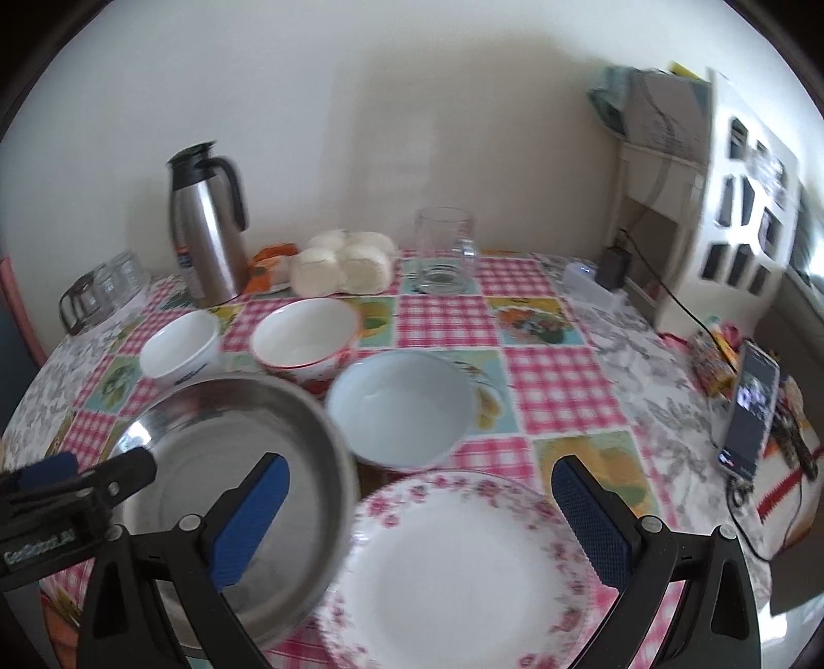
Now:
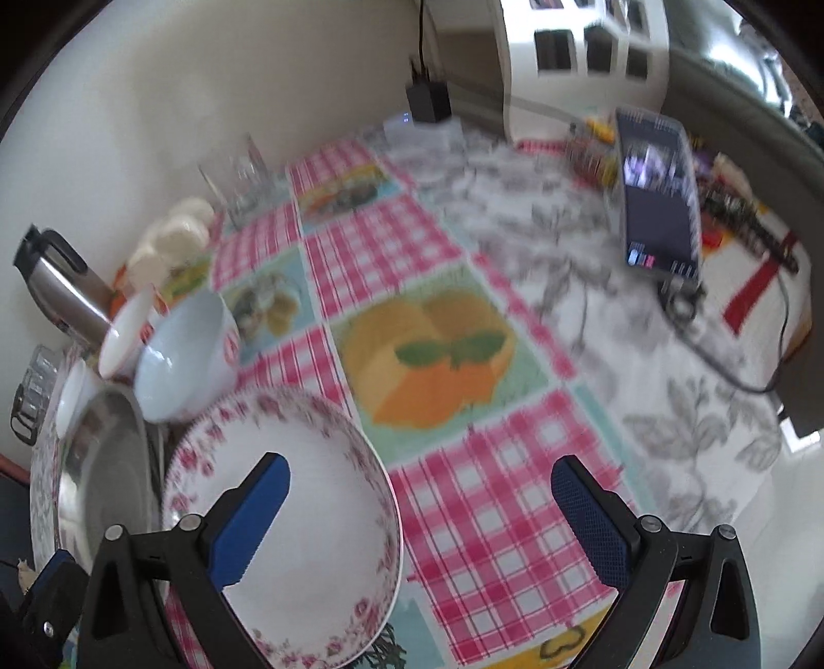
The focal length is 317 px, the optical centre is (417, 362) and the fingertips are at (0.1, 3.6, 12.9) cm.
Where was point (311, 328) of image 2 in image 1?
[514, 436]
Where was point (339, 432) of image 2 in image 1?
[548, 529]
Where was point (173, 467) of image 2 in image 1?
[361, 507]
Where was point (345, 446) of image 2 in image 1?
[548, 541]
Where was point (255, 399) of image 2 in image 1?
[480, 481]
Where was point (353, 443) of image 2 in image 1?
[559, 541]
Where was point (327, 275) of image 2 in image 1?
[527, 393]
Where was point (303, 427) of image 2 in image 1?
[510, 516]
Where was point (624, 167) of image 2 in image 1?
[738, 392]
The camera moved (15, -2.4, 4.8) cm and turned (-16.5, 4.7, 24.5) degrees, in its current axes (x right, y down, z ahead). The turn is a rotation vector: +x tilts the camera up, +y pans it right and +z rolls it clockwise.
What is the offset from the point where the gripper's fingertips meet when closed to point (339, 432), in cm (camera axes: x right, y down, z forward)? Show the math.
In image 1: (548, 529)
Lens distortion: too large to triangulate
Depth ≈ 17.0 cm
Right of the camera ≈ -4.4 cm
Down from the camera ≈ 3.9 cm
Offset = (right, down, depth) − fingertips = (-4.4, 3.9, 17.0) − (0.1, 3.6, 12.9) = (-4.5, 0.3, 4.1) cm
Between the fingers? no
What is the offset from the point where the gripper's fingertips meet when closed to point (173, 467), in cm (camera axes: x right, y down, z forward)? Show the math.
In image 1: (361, 507)
Lens distortion: too large to triangulate
Depth ≈ 16.6 cm
Right of the camera ≈ -17.3 cm
Down from the camera ≈ 7.4 cm
Offset = (right, down, depth) − fingertips = (-17.3, 7.4, 16.6) − (0.1, 3.6, 12.9) = (-17.4, 3.8, 3.7) cm
Between the fingers? no
